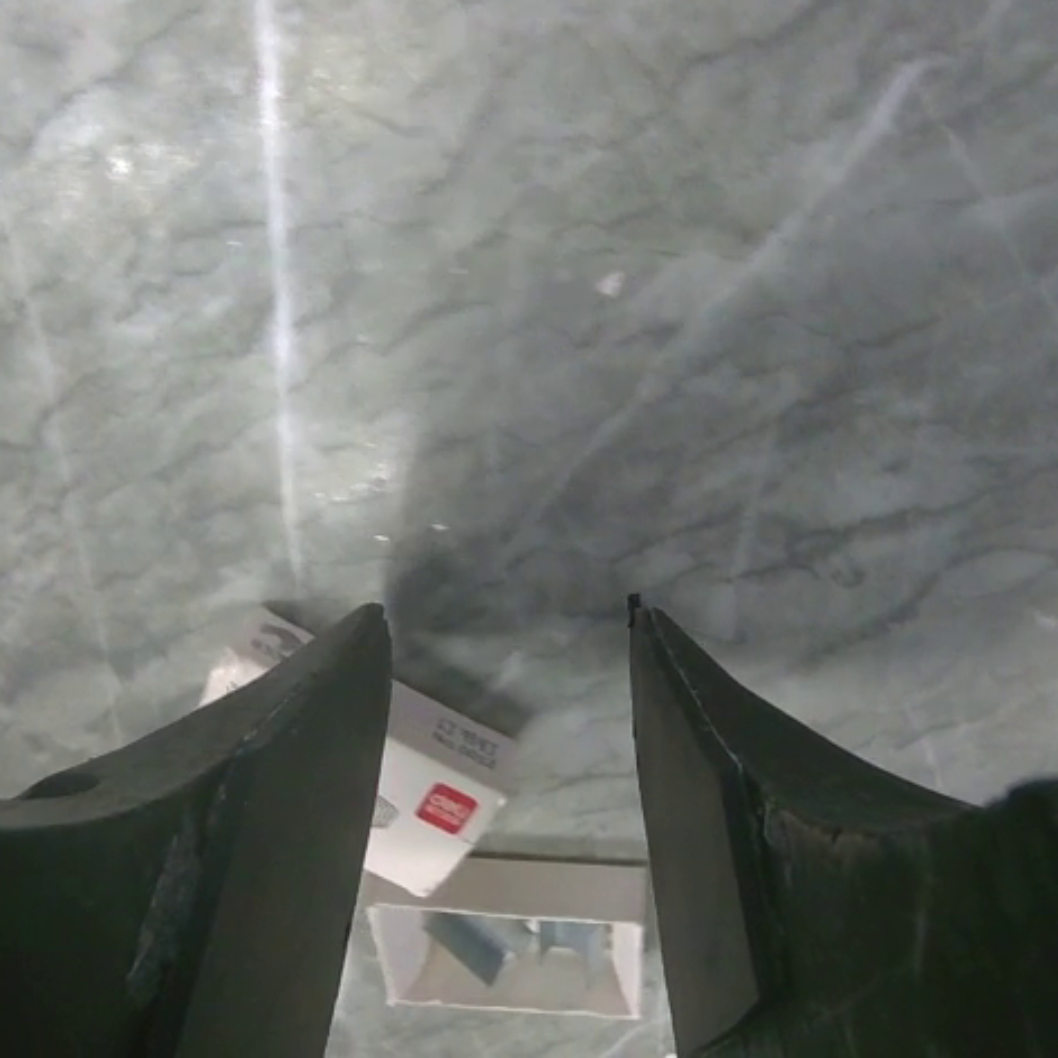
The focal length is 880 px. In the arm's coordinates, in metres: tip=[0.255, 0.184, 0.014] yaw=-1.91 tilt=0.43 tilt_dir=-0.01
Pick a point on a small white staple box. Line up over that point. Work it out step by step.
Small white staple box: at (444, 765)
Where the gripper would land: (510, 615)
Gap right in the image ≈ -0.009 m
Gap up in the image ≈ -0.022 m
Image right, in the arm's axes = (cos(yaw), sin(yaw)) = (cos(-1.91), sin(-1.91)) = (-0.333, -0.943)
Image up, in the arm's axes = (-sin(yaw), cos(yaw)) = (0.943, -0.333)
Move = gap right × image right + gap up × image up = -0.009 × (-0.333, -0.943) + (-0.022) × (0.943, -0.333) = (-0.018, 0.016) m
Goal = tip + move = (0.255, 0.184) + (-0.018, 0.016) = (0.237, 0.200) m
Distance to move = √((-0.018)² + 0.016²) = 0.024 m
Lined up already (within 0.02 m)? 0.024 ≥ 0.02, so no
